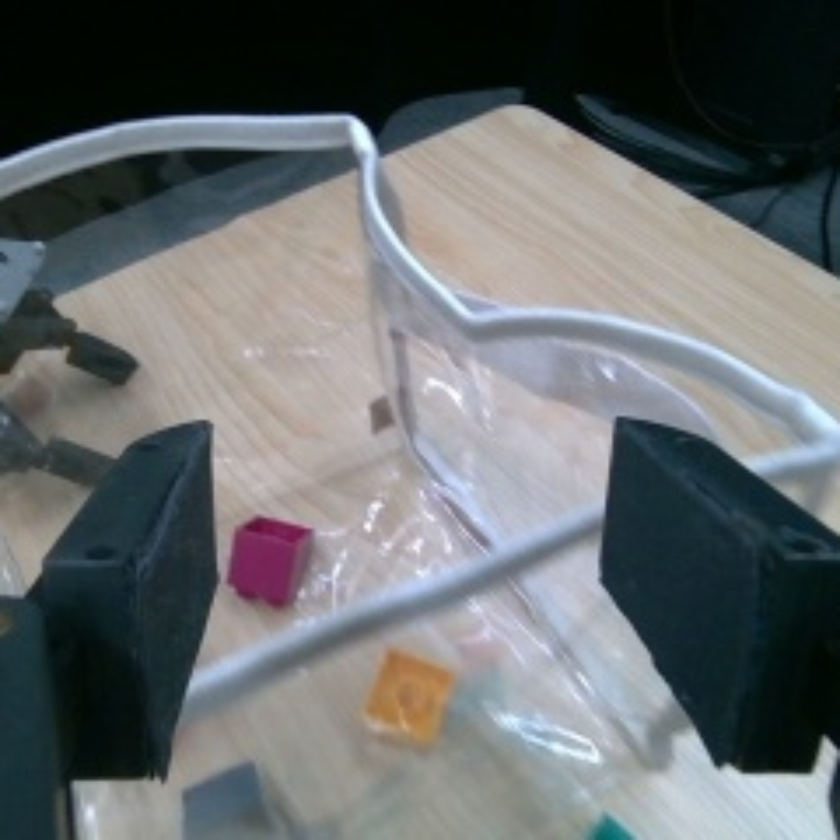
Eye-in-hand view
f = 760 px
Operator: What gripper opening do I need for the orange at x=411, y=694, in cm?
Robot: Approx. 3.1 cm.
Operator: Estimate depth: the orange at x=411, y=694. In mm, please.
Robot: Approx. 316 mm.
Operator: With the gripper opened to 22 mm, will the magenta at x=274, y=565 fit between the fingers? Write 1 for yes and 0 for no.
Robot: 0
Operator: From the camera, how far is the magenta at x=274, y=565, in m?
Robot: Approx. 0.357 m.
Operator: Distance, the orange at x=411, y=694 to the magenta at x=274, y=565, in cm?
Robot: Approx. 8.7 cm.
